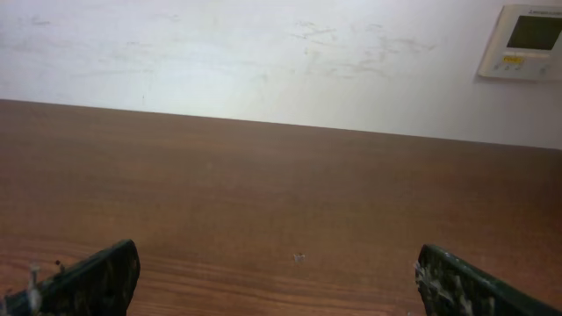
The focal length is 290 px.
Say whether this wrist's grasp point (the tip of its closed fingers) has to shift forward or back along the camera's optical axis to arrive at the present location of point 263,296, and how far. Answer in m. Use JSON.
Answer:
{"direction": "forward", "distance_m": 0.174}

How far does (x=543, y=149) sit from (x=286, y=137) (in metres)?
0.552

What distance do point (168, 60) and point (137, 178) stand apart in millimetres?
282

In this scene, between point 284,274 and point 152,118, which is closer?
point 284,274

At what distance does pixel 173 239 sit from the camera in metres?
0.322

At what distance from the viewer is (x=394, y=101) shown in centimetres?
58.9

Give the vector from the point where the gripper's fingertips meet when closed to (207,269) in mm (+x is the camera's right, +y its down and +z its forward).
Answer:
(-72, 81, 195)

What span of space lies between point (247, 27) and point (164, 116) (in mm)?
260

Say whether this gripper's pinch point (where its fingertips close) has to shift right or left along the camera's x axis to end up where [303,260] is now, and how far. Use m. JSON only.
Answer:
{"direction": "right", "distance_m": 0.027}

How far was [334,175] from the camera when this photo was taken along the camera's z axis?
0.463 meters

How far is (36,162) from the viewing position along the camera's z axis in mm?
436

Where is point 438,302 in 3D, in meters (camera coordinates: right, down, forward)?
(0.047, 0.043, 0.083)

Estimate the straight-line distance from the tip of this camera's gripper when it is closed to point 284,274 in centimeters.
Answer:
21.5

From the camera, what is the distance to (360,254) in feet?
1.058

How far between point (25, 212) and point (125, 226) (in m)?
0.127

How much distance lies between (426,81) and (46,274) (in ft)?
2.134

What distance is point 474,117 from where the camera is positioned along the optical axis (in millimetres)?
591

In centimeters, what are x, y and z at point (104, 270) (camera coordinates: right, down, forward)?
(-4.7, 3.1, 7.7)

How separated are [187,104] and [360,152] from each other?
38.0 centimetres

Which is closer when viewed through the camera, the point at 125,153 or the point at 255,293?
the point at 255,293

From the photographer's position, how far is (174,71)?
1.943 feet

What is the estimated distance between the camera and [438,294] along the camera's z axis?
83 mm

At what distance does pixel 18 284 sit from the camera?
0.262 metres

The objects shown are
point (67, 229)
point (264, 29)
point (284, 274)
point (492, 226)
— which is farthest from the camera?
point (264, 29)

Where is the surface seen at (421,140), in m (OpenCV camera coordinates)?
(0.305, -0.035, 0.606)

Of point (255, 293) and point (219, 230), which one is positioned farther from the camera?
point (219, 230)

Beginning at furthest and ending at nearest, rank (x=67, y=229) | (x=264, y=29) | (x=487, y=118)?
(x=487, y=118) > (x=264, y=29) > (x=67, y=229)
